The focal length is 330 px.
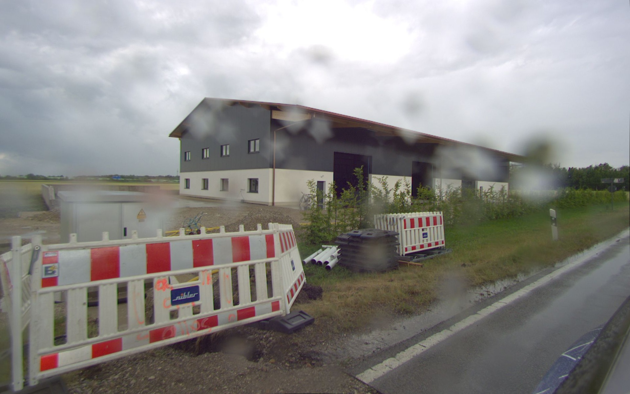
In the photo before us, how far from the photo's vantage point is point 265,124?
27613mm

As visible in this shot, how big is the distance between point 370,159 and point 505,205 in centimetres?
1896

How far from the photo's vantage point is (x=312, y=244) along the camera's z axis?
29.2 ft

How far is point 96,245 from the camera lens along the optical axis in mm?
7167

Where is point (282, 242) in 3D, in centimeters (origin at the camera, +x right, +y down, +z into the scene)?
(-99, 168, 1148)

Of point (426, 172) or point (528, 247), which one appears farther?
point (426, 172)

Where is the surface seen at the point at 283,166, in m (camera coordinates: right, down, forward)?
(-2.39, -2.24, 28.10)

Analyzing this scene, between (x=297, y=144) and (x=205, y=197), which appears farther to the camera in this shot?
(x=205, y=197)

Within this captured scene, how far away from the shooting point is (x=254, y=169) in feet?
95.5

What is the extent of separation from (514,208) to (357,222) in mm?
13604

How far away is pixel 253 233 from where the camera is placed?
12.2 meters

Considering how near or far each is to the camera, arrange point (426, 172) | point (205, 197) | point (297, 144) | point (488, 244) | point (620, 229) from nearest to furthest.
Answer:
point (488, 244) → point (620, 229) → point (297, 144) → point (205, 197) → point (426, 172)

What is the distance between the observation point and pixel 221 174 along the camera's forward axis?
34.2 m

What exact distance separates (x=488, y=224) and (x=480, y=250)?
7.23 meters

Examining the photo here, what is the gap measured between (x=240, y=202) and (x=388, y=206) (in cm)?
1950

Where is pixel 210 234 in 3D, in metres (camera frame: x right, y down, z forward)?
(-3.79, 1.49, 12.35)

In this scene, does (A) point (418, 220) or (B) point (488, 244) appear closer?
(A) point (418, 220)

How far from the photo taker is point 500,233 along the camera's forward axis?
39.0 ft

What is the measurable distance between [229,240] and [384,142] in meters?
28.8

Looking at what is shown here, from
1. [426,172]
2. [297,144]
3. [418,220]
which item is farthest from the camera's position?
[426,172]

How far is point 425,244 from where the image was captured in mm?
8800

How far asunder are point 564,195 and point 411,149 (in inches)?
679

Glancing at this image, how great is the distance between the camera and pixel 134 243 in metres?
7.66
